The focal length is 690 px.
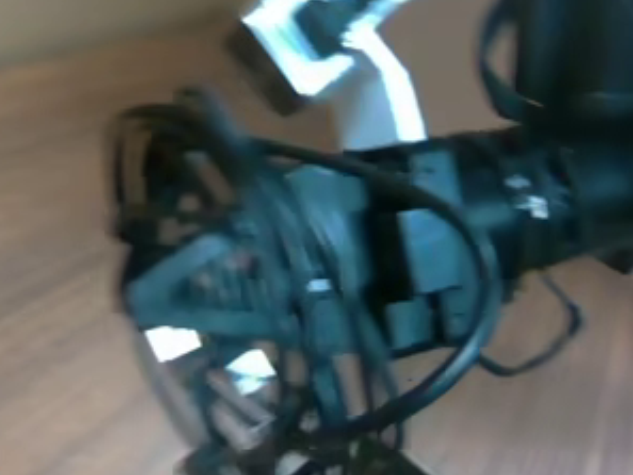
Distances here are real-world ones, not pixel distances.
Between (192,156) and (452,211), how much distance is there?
8.1 centimetres

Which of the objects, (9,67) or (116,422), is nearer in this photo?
(116,422)

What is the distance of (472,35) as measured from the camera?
2.993ft

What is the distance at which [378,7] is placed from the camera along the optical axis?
9.50 inches

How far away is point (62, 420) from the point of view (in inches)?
15.69

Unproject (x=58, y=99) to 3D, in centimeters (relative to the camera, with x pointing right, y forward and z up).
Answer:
(-24.6, 62.6, 13.3)

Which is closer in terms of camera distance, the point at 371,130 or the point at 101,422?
the point at 371,130

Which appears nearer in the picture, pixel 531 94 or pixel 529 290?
pixel 531 94

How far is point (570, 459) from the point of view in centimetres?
62.4

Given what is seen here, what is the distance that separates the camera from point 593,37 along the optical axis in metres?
0.242

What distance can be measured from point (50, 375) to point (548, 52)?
33.0cm

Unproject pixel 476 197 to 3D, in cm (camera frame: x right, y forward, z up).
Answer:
(5.1, 24.2, 1.3)

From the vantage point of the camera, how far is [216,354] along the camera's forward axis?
0.216 meters

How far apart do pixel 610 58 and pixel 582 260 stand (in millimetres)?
712

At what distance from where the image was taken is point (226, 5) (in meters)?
0.952

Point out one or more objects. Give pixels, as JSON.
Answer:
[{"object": "cables", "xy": [250, 297]}]

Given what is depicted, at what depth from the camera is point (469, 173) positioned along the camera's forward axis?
0.803 ft

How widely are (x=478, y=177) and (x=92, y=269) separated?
0.337m
